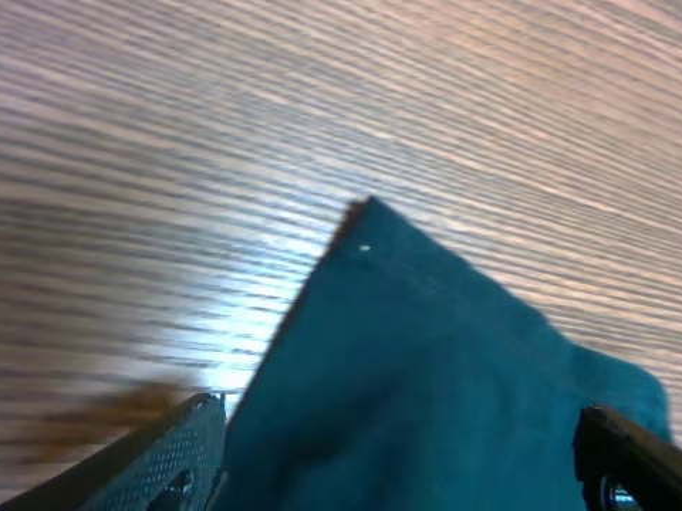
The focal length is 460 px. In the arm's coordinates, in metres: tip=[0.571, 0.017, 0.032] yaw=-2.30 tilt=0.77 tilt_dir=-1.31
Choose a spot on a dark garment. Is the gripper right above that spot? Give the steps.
Dark garment: pixel (422, 388)
Where the gripper would land: (338, 397)
Error right in the image ≈ 0.026 m
Error up in the image ≈ 0.001 m
Image right, in the arm's axes = (cos(yaw), sin(yaw)) = (cos(-2.30), sin(-2.30)) = (-0.666, -0.746)
Image up, in the arm's axes = (-sin(yaw), cos(yaw)) = (0.746, -0.666)
Move = error right * image right + error up * image up = 0.026 * (-0.666, -0.746) + 0.001 * (0.746, -0.666) = (-0.017, -0.020) m
Goal = tip + move = (0.571, 0.017) + (-0.017, -0.020) = (0.554, -0.003) m
Distance to move = sqrt((-0.017)^2 + (-0.020)^2) = 0.026 m
Lined up (within 0.02 m)? 0.026 >= 0.02, so no
